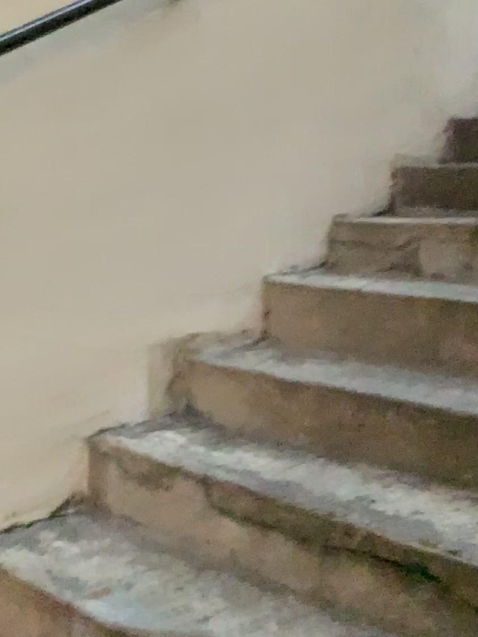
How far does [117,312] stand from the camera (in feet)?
6.86

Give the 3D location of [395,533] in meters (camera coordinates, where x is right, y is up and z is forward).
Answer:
(0.25, -0.35, 1.48)

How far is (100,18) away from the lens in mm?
1993

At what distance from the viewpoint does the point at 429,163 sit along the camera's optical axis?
2955 millimetres

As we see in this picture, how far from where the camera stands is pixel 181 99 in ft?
7.22

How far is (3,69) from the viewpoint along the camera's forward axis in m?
1.82

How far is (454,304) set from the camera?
6.87 feet

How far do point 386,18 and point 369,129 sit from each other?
1.16 feet

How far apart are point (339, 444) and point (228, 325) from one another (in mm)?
603

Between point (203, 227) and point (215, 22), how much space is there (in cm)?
51

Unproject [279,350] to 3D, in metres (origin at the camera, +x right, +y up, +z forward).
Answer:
(0.10, -0.08, 2.31)

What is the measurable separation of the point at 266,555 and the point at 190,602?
0.16 metres

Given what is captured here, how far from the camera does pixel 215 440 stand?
203 cm

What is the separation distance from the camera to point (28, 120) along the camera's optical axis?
1873 mm

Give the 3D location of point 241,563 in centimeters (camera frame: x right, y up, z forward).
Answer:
(0, -45, 167)

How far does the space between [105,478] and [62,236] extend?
0.53 m

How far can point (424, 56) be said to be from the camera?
2971 mm
